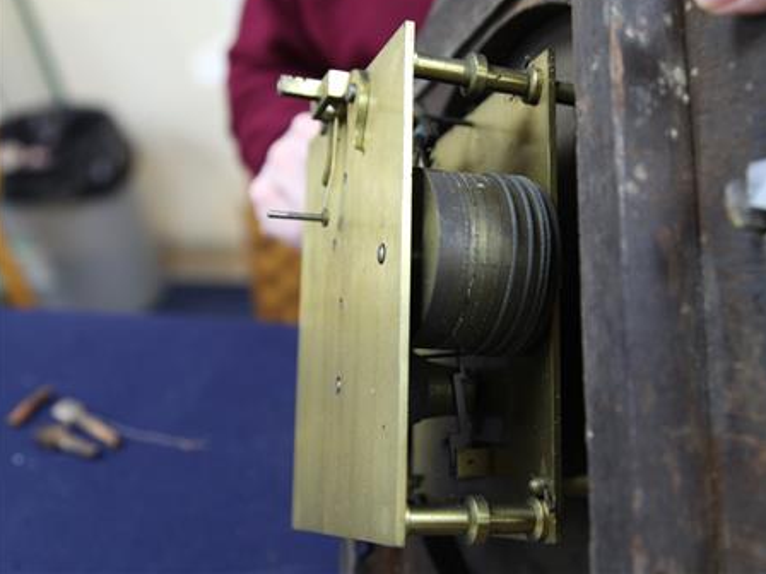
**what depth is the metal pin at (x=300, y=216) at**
That's 13.1 in.

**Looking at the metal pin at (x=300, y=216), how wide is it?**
0.1 in or so.

